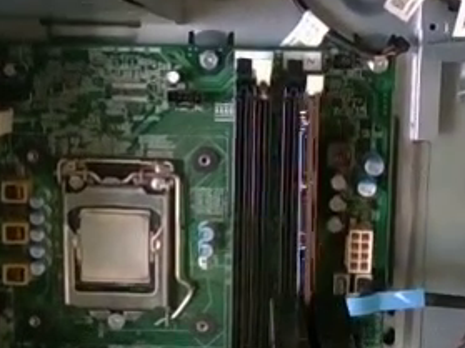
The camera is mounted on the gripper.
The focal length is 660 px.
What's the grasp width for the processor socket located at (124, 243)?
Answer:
around 51 millimeters
